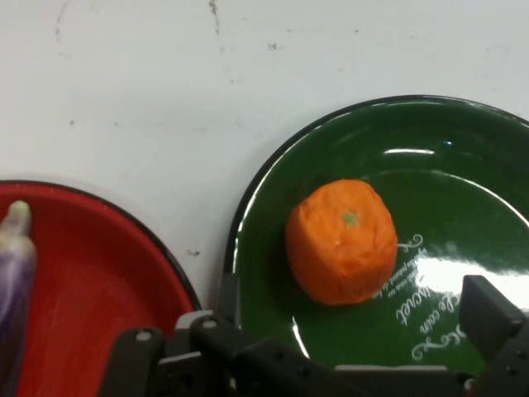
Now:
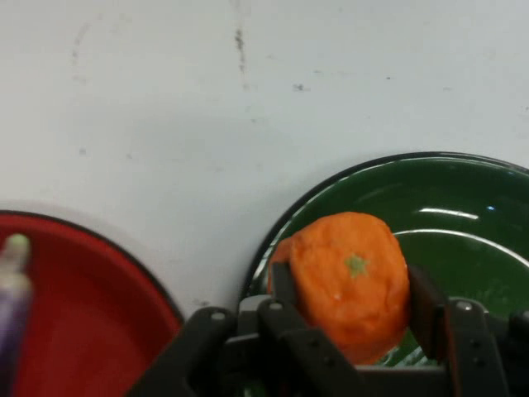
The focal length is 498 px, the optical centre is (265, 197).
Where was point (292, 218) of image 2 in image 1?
[271, 168]
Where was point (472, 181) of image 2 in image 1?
[436, 121]
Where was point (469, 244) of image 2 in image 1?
[437, 178]
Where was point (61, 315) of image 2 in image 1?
[67, 271]
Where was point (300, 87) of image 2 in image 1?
[274, 46]
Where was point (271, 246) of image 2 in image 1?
[254, 195]
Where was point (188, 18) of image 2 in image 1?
out of view
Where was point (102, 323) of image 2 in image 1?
[105, 276]
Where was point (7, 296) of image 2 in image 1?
[13, 256]
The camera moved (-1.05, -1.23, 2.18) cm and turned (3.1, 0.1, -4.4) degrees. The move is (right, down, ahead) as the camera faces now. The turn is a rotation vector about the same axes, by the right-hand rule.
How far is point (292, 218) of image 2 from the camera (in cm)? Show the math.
Match in image 1: (271, 168)
Lens distortion: small
Without the rotation = (271, 168) rotated by (-3.1, -0.1, 4.4) degrees = (271, 195)
Disparity in y = 195 − 218 = -23 px
Pixels from centre = 195 − 197 = -2 px
Depth = (focal length × move down − pixels from centre × move ahead) / disparity = (498 × (-1.23) − (-2) × 2.18) / (-23) = (-612.54 − (-4.36)) / (-23) = -608.18 / (-23) = 26.4 cm
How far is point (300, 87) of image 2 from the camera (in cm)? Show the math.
Match in image 1: (274, 46)
Lens distortion: small
Without the rotation = (274, 46) rotated by (-3.1, -0.1, 4.4) degrees = (283, 76)
Disparity in x = 283 − 300 = -17 px
Pixels from centre = 283 − 265 = 18 px
Depth = (focal length × move right − pixels from centre × move ahead) / disparity = (498 × (-1.05) − 18 × 2.18) / (-17) = (-522.9 − 39.24) / (-17) = -562.14 / (-17) = 33.1 cm
